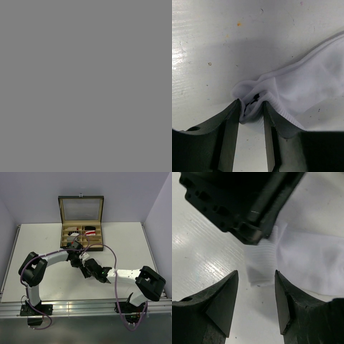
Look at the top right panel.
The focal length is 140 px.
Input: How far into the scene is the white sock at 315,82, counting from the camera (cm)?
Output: The white sock at 315,82 sits about 17.5 cm away.
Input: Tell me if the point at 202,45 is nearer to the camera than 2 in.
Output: no
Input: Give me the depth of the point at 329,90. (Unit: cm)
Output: Approximately 18.9 cm.
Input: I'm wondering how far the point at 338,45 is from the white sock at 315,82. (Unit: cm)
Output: ~5.0 cm
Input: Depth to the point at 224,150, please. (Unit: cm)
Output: It's roughly 8.7 cm from the lens.
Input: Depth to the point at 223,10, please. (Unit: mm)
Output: The depth is 108 mm.
